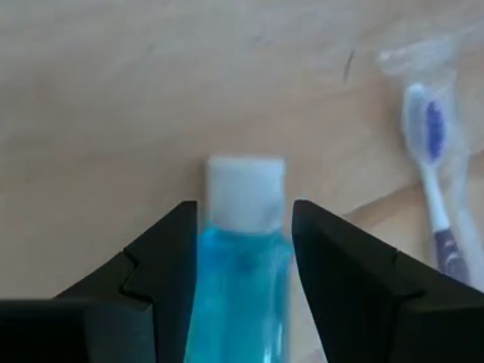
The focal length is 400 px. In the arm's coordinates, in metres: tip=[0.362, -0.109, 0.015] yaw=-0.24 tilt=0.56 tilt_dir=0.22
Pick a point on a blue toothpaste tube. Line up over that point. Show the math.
Blue toothpaste tube: pixel (242, 276)
Spot straight below the gripper: (228, 207)
Gap right in the picture ≈ 0.003 m
Gap up in the picture ≈ -0.020 m
Picture right, in the arm's axes = (cos(yaw), sin(yaw)) = (cos(-0.24), sin(-0.24)) = (0.971, -0.238)
Picture up, in the arm's axes = (-sin(yaw), cos(yaw)) = (0.238, 0.971)
Move = gap right * picture right + gap up * picture up = 0.003 * (0.971, -0.238) + (-0.020) * (0.238, 0.971) = (-0.002, -0.020) m
Target = tip + move = (0.362, -0.109) + (-0.002, -0.020) = (0.360, -0.129) m
Length of the move = sqrt((-0.002)^2 + (-0.020)^2) = 0.02010 m
Already lined up (within 0.02 m)? 0.02010 >= 0.02, so no
